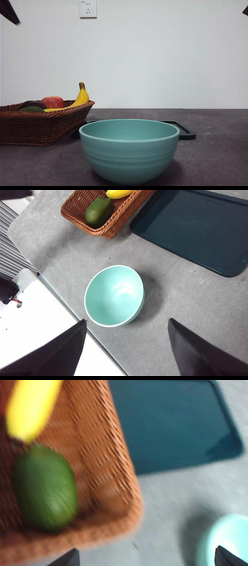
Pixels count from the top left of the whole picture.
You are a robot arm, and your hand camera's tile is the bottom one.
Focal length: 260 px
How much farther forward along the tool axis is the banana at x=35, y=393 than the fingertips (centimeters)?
18.5
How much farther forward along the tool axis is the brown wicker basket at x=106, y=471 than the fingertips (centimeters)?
17.7
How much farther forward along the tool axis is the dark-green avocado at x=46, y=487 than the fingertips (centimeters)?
11.6
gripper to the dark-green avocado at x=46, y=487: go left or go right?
left
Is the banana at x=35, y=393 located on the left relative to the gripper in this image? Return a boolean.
True
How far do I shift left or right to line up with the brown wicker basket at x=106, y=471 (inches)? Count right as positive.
-1.9
